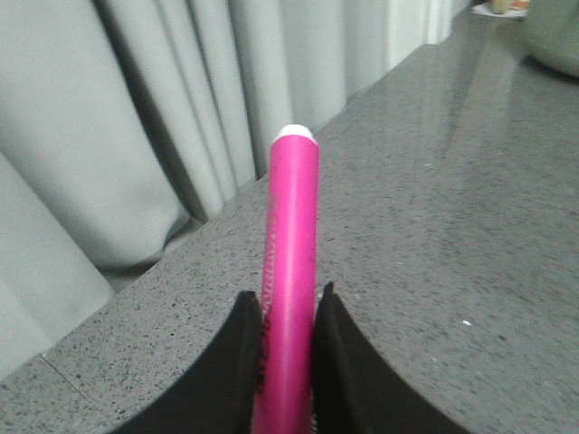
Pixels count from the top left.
What depth does the camera see the spot at (48, 83) at, in cm?
=> About 29 centimetres.
What depth does the camera see the spot at (71, 343) at, in cm?
=> About 31 centimetres.
What depth does the camera see the spot at (258, 199) at, in cm?
=> About 43 centimetres.
What depth does the camera see the spot at (308, 132) at, in cm?
=> About 14 centimetres.
